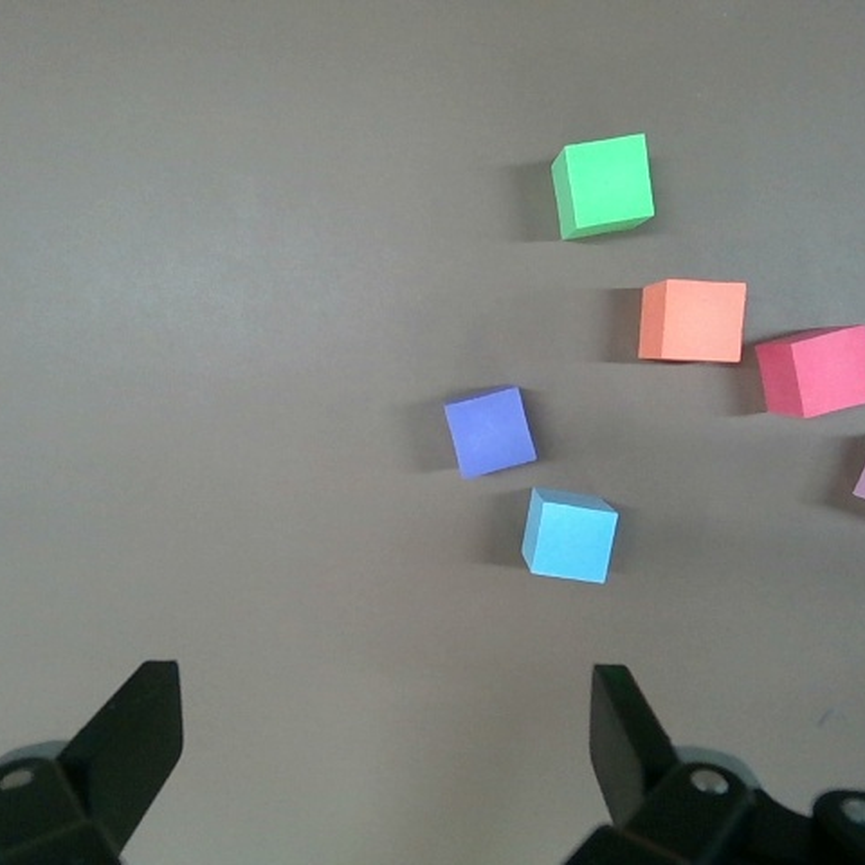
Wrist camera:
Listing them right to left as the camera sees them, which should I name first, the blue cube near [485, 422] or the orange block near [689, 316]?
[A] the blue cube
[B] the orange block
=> B
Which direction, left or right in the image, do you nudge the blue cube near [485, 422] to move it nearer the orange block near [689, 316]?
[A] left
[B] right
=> B
